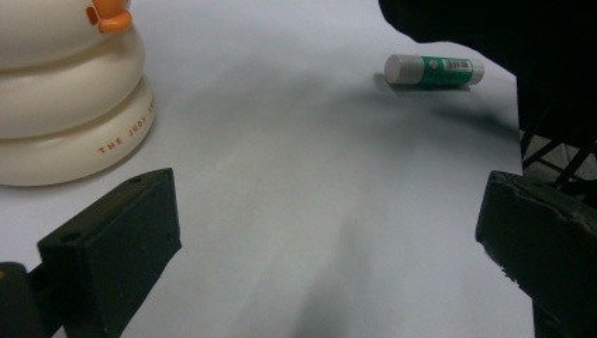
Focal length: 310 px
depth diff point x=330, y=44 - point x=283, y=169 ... 0.12 m
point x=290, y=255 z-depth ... 0.16 m
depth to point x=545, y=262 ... 0.07 m
